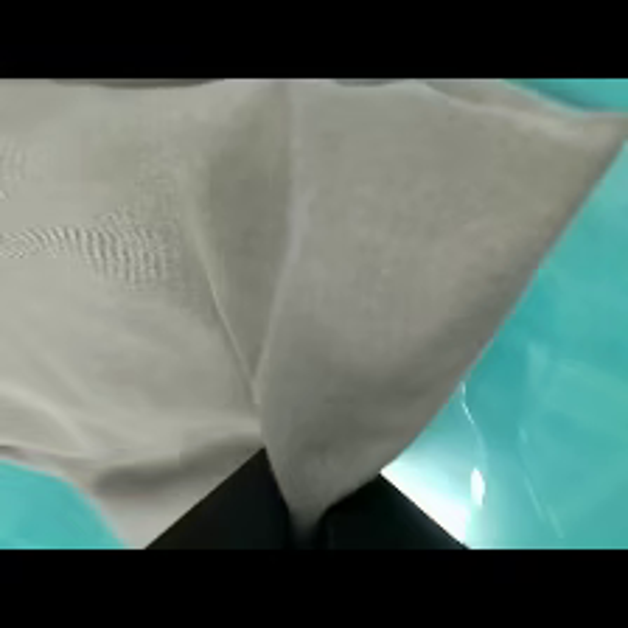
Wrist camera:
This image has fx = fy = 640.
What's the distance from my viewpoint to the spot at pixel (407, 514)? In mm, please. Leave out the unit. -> 118
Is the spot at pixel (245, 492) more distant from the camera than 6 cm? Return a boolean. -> true
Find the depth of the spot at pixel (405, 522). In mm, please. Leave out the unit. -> 114
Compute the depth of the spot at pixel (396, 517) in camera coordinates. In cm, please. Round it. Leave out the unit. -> 12
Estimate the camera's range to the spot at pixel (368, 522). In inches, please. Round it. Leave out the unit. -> 5
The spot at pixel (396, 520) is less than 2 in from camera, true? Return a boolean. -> false
